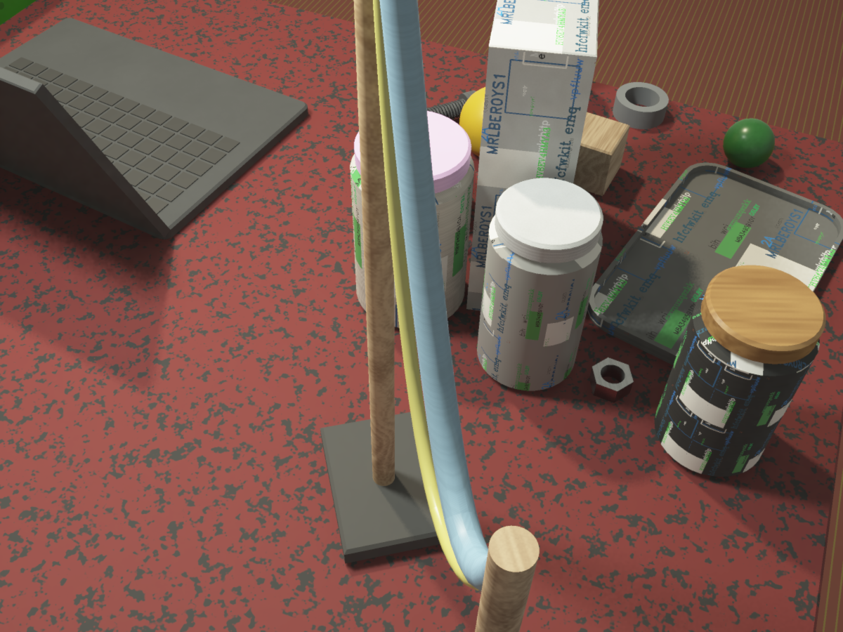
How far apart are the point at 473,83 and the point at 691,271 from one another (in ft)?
1.002

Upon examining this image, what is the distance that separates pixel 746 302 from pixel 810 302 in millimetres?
36

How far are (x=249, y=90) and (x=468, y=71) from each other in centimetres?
21.7

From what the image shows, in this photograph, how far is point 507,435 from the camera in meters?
0.592

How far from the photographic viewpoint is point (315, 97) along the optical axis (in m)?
0.847

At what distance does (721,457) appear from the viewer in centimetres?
55.1

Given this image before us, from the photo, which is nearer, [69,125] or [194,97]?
[69,125]

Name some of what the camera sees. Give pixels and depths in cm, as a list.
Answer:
- nut (614,372): 62.2 cm
- laptop (135,122): 79.3 cm

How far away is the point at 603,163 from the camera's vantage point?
2.406 feet

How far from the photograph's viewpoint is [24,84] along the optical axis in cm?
53.7

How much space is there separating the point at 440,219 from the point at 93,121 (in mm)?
395

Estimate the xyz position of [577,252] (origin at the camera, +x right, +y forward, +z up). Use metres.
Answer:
(0.091, 0.520, 0.037)

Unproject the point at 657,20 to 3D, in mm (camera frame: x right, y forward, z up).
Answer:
(724, 2721, 909)

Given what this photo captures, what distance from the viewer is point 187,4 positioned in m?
0.958

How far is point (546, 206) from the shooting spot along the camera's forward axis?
53.6 cm

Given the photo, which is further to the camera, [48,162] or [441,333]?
[48,162]

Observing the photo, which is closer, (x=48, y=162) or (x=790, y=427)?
(x=790, y=427)

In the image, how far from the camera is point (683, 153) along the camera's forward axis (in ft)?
2.626
